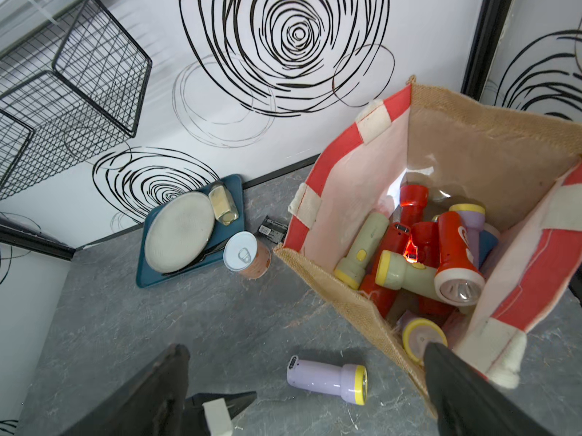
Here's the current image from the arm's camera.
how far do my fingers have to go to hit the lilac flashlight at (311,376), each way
right by 4 millimetres, then down by 280 millimetres, then forward by 168 millimetres
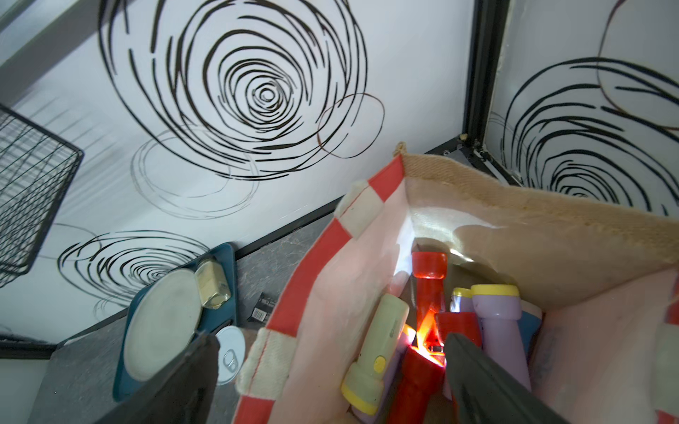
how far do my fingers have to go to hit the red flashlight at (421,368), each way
right by 102 millimetres, then down by 188 millimetres, then forward by 109 millimetres
